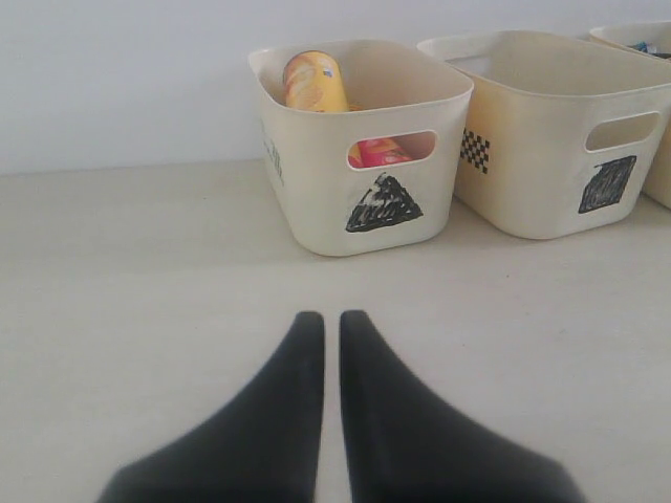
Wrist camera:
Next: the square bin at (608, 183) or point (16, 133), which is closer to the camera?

the square bin at (608, 183)

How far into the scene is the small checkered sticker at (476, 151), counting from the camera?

498 millimeters

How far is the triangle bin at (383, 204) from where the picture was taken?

453 millimeters

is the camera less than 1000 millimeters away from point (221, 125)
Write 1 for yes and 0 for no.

1

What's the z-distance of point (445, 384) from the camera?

353 millimeters

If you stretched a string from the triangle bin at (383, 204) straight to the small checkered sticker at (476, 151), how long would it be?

117 millimeters

